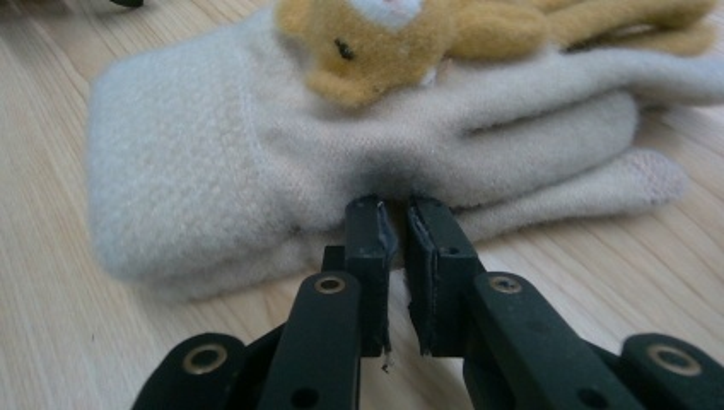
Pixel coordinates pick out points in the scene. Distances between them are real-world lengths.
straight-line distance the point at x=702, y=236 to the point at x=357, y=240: 4.1 inches.
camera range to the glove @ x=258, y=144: 4.2 inches.
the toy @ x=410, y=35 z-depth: 3.8 inches.
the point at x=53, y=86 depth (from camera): 7.0 inches.
